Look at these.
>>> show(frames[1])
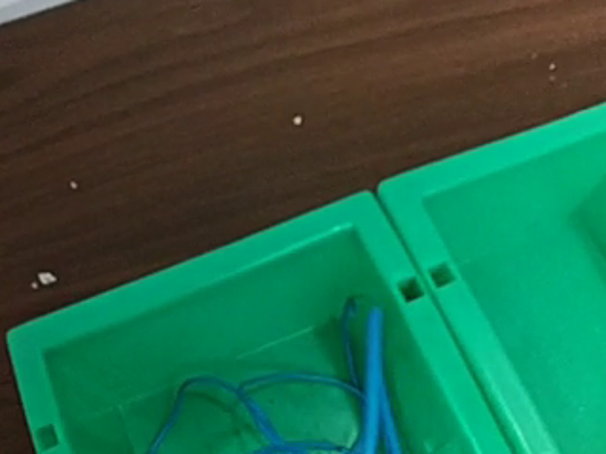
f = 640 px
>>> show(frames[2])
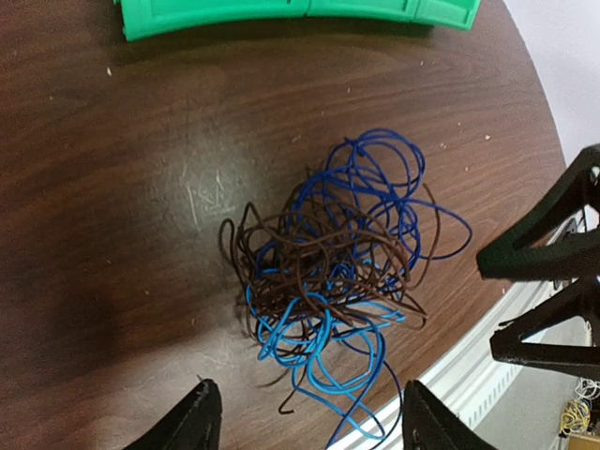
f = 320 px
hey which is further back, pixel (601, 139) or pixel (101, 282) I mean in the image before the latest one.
pixel (101, 282)

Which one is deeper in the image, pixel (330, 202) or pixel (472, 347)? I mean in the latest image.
pixel (472, 347)

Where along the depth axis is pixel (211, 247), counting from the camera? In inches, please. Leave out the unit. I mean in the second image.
6.8

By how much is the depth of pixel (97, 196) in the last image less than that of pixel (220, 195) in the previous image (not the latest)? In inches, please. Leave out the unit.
5.6

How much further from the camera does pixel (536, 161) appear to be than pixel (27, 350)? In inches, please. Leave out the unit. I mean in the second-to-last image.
1.3

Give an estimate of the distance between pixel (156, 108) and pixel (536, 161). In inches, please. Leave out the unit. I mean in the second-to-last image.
7.4

